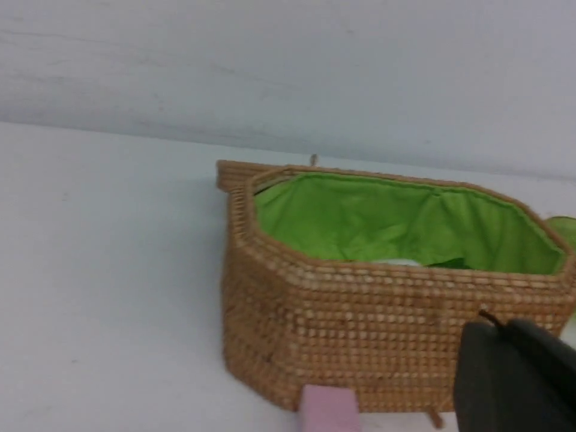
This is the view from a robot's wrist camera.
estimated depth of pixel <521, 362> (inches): 3.7
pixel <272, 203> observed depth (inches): 18.9
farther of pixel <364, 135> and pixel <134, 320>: pixel <364, 135>
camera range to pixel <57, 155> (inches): 27.6
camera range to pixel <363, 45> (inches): 29.0
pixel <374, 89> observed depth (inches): 30.3
